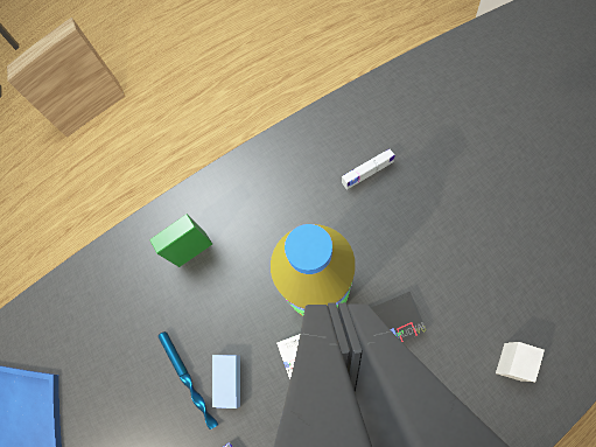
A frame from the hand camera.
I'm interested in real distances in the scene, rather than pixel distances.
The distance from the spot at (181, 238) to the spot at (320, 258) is 0.183 metres.
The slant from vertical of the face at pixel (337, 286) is 30 deg.
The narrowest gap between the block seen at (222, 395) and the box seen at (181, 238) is 0.108 metres.
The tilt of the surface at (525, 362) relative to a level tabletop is 0 deg.
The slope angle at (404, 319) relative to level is 0 deg.
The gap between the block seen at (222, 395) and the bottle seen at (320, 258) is 0.075 metres.
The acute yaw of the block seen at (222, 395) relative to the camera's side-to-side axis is 88 deg.
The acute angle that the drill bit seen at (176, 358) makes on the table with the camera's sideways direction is 57 deg.
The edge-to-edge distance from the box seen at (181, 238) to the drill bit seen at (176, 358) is 0.075 metres.
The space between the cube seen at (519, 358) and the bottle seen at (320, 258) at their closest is 0.181 metres.
